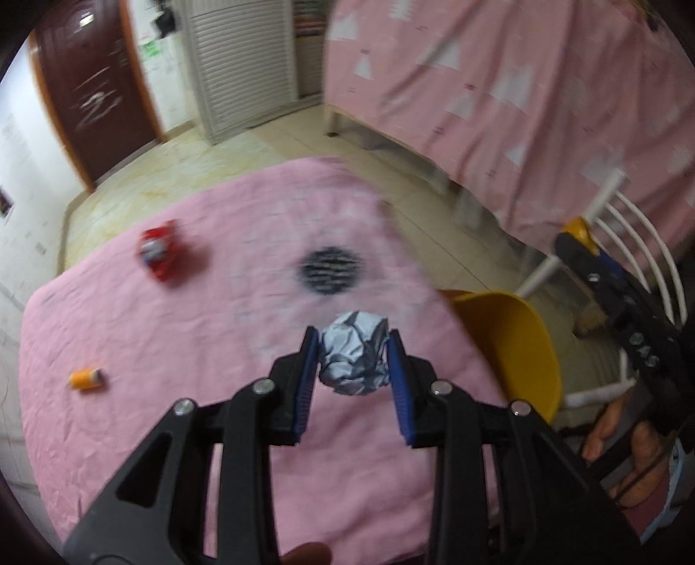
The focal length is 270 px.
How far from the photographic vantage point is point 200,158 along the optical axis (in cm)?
154.8

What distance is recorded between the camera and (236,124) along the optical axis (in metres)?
1.642

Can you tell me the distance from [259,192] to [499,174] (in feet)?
3.366

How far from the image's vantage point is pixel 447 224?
1.278 meters

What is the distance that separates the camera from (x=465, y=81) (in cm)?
83.9

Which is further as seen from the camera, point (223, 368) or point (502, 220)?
point (502, 220)

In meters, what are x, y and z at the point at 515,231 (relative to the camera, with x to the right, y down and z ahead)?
(0.711, -0.188, 0.997)

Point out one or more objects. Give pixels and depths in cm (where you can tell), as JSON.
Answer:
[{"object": "wrinkled pink cloth", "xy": [174, 348], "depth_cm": 18.2}, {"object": "small orange cylinder", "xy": [87, 379]}, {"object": "red crinkled wrapper", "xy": [159, 254], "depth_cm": 20.1}]

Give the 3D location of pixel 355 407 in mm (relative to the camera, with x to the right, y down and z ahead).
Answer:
(3, 89, 165)

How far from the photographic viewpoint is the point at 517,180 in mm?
879

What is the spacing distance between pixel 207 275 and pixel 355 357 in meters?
0.180

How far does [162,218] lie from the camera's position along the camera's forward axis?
25.2 cm

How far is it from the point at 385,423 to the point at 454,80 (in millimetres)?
1247

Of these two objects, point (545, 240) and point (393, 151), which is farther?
point (393, 151)

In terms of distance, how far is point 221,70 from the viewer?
1.220m

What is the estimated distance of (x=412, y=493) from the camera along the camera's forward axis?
0.135 meters

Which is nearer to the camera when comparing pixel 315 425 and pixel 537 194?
pixel 315 425

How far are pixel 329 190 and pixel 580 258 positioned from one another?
0.240 m
